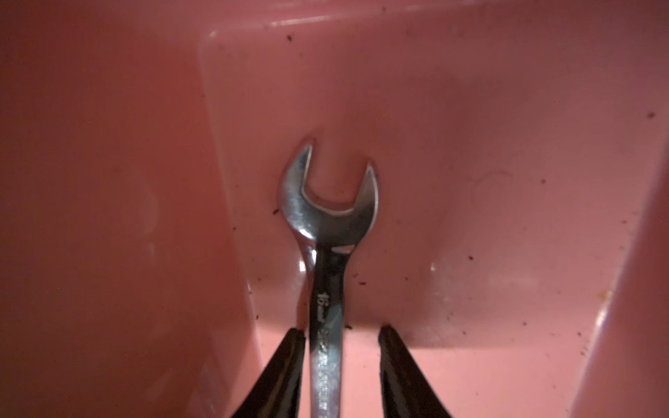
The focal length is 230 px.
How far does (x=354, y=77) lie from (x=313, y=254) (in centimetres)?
5.5

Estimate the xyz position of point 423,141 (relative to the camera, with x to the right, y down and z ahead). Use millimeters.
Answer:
(27, -19, 72)

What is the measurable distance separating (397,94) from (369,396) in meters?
0.118

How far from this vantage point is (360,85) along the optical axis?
69 mm

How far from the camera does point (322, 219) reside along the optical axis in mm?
80

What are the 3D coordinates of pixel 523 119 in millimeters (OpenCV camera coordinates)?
(55, -24, 69)

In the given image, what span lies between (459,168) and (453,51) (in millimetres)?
31

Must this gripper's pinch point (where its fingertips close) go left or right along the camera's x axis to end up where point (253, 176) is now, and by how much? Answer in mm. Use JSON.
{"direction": "left", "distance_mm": 28}

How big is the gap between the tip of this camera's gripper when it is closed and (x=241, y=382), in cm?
4.3

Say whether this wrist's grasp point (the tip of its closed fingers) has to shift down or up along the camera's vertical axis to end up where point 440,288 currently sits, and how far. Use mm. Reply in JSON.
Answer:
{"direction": "up", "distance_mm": 22}

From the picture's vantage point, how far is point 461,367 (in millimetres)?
98

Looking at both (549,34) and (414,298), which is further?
(414,298)

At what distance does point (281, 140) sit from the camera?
0.075 meters

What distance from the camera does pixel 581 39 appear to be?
61mm

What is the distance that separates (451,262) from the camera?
84 millimetres

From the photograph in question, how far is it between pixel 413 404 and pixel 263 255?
63 millimetres

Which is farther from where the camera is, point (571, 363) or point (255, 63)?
point (571, 363)

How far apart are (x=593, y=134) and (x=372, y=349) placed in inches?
3.98

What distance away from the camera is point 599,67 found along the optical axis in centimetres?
6.3

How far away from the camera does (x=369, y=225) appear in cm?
7.9

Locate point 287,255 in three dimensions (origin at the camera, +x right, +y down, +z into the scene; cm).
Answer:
(-1.8, 1.6, 8.8)

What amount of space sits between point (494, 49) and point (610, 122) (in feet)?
0.130

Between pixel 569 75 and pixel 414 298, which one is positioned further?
pixel 414 298

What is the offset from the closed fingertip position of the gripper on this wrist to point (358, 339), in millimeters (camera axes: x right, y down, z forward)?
(9, 0, 2)

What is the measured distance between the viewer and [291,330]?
0.092 meters
